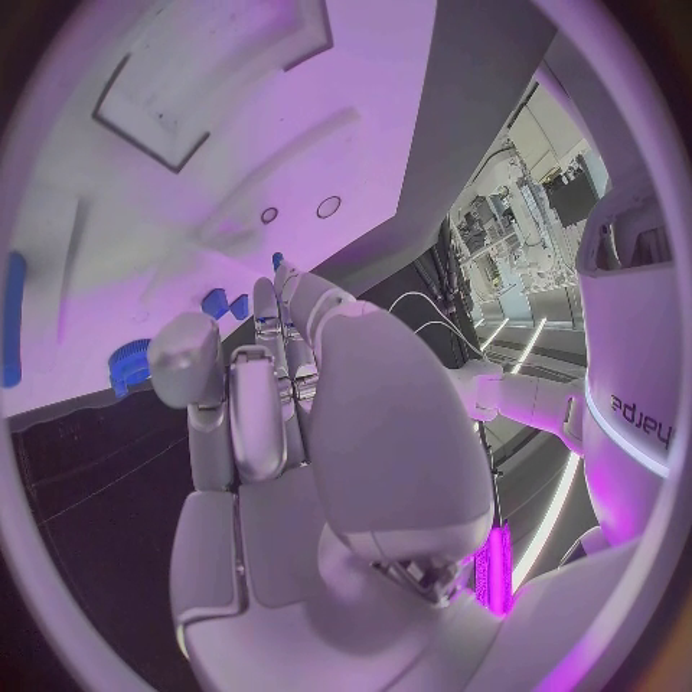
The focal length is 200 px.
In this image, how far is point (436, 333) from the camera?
0.62 meters

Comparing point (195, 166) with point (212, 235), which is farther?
point (212, 235)

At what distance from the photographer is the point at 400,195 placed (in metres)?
0.19

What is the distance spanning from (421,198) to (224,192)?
24.1 centimetres

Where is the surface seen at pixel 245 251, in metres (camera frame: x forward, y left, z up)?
(0.136, 0.073, 0.059)

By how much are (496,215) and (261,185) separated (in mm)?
3911

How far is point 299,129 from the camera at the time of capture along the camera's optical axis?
0.07 meters

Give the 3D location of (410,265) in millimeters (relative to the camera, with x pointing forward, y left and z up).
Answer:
(630, -248, 220)

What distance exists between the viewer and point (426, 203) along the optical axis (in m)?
0.25

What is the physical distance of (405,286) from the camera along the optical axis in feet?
2.07

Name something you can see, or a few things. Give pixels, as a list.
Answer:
- gear (130, 369)

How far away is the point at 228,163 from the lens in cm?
7.1

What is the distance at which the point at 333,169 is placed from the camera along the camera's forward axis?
0.370 feet

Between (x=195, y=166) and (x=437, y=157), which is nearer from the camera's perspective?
(x=195, y=166)

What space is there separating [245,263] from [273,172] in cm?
7.7

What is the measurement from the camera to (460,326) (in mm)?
619

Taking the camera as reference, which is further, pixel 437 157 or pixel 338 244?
pixel 338 244

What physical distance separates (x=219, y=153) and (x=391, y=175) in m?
0.15
